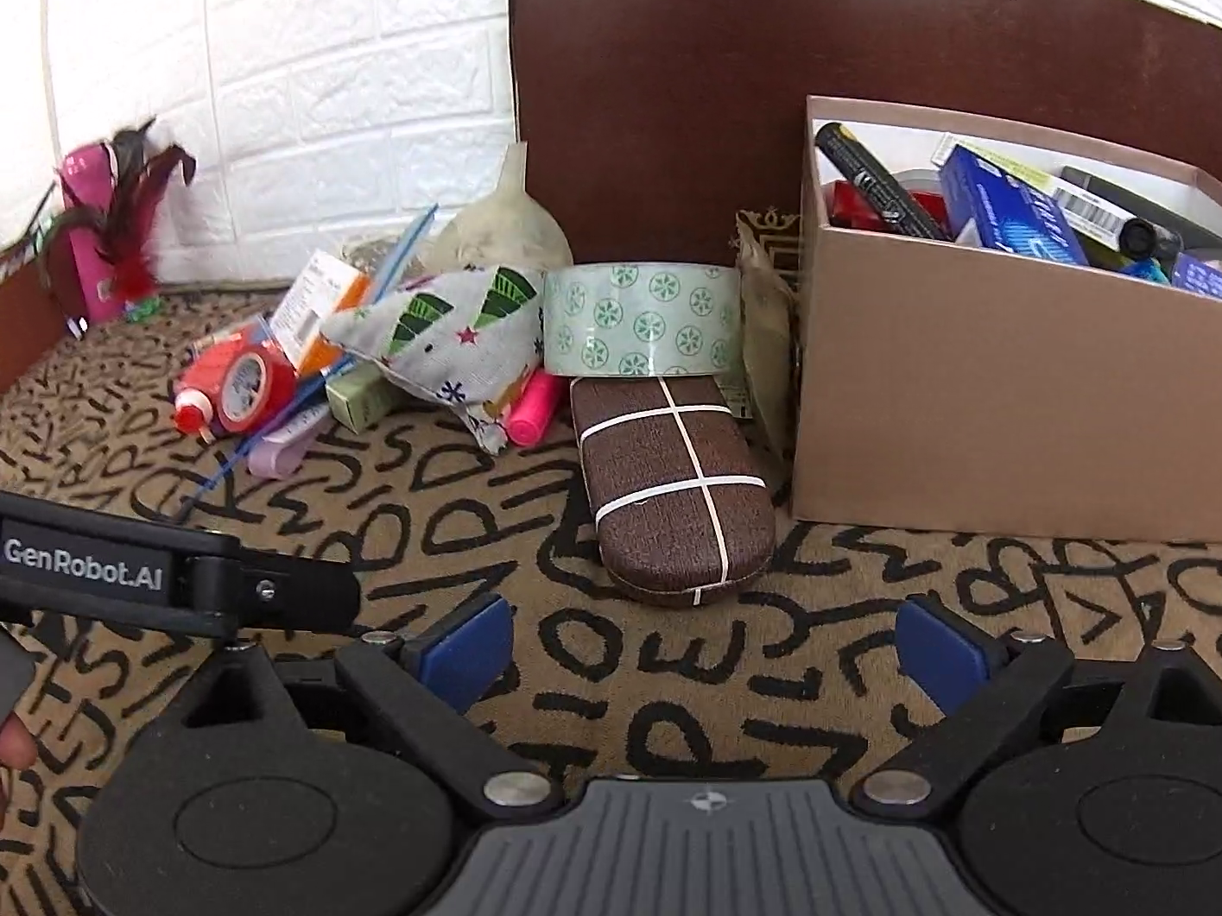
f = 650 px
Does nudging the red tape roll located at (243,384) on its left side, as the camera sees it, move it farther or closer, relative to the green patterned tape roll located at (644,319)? closer
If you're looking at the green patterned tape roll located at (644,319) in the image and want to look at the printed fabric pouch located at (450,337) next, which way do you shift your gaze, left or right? left
